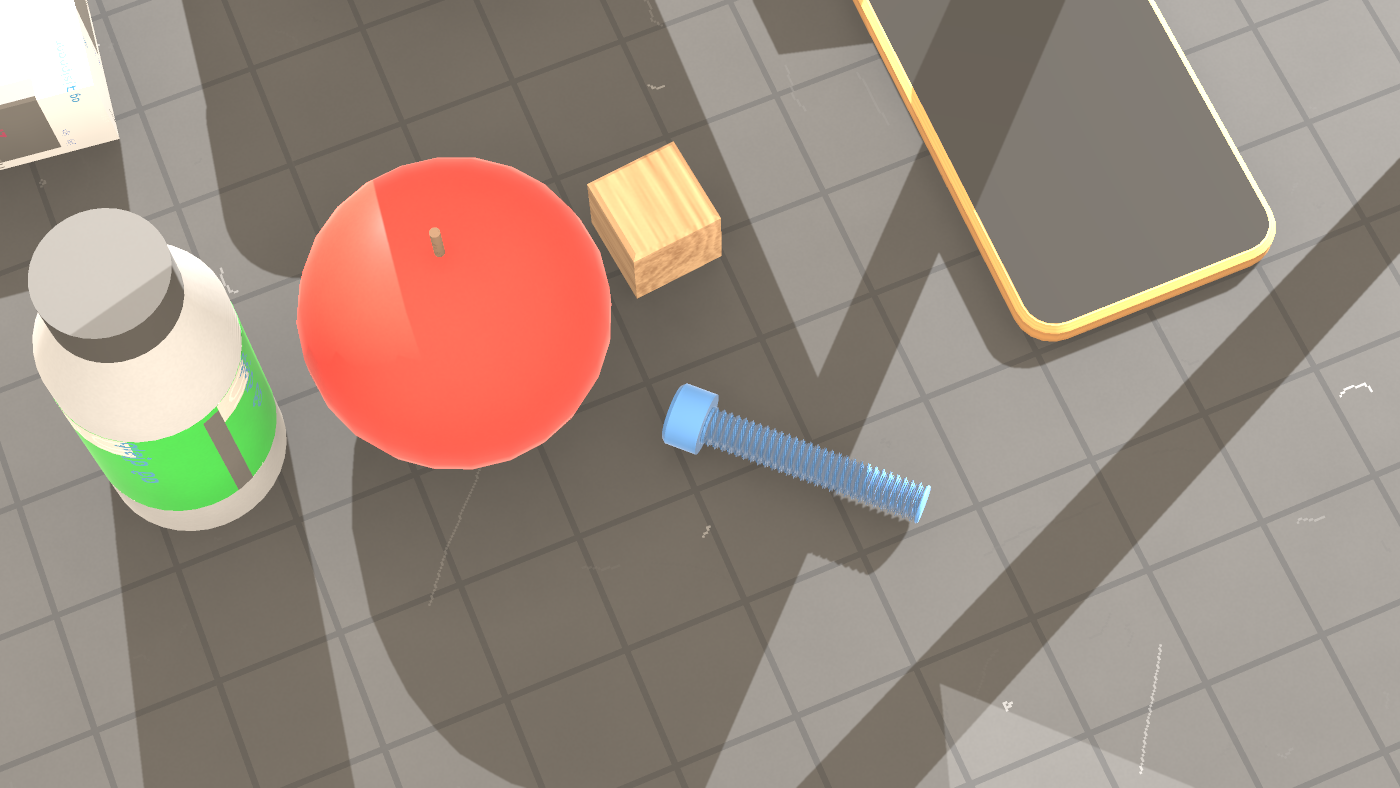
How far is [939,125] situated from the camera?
0.643m

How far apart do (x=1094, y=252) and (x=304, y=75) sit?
0.686 ft

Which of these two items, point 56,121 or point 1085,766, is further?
point 56,121

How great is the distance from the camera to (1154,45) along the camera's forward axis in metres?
0.651

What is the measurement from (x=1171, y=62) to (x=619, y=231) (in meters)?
0.151

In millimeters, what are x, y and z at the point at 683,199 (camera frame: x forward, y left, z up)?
(618, 4, 48)

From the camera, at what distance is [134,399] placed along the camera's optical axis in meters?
0.543

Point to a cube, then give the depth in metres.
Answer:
[655,219], 0.617 metres

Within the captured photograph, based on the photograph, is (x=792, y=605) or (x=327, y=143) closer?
(x=792, y=605)

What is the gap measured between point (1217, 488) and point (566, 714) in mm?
167

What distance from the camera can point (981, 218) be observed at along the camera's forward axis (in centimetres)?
63.3

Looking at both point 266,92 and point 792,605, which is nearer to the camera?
point 792,605

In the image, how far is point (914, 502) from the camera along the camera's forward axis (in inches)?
23.73

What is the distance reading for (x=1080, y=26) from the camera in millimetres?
653

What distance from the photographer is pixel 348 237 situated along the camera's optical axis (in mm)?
574

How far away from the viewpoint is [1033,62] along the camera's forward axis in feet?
2.131

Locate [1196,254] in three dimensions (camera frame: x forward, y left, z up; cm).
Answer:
(62.9, -12.3, 3.5)

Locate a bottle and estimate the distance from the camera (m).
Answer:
(153, 371), 0.540 m

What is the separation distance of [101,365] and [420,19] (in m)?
0.168
